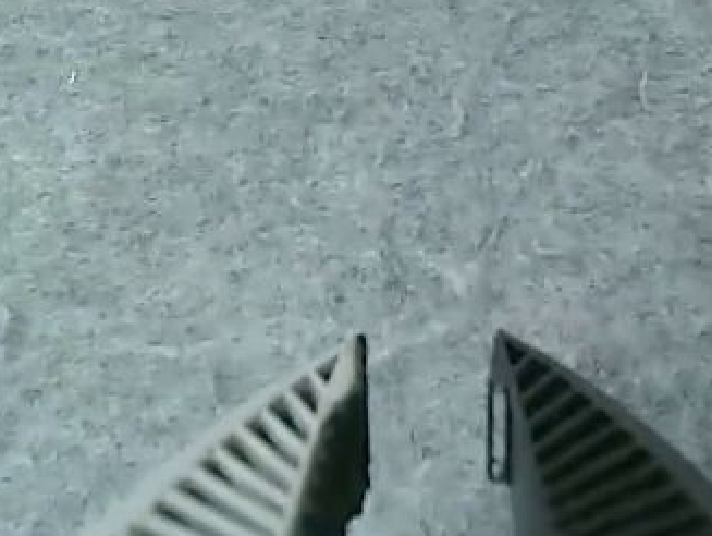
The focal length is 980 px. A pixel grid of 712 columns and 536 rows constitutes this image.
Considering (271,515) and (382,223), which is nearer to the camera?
(271,515)

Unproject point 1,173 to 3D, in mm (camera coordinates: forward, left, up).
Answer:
(292, 100, 27)

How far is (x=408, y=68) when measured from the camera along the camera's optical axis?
28.7 centimetres

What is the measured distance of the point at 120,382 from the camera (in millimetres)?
251

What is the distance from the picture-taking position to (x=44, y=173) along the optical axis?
289 mm

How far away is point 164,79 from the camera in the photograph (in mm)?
298

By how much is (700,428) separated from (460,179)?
90 mm

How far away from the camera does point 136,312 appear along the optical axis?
0.855 feet

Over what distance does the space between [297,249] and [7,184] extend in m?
0.09

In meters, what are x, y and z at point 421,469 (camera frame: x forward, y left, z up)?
(0.225, -0.015, -0.046)

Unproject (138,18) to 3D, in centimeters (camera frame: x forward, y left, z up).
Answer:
(31.3, 6.7, 7.8)

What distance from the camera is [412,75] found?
28.5cm

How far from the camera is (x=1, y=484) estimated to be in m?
0.24

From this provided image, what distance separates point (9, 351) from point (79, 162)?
58 mm

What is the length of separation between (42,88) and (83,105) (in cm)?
1.6

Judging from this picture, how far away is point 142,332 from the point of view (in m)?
0.26

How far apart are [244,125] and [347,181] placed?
3.7 centimetres

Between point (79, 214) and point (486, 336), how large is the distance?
0.12m

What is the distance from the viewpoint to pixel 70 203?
0.28 meters
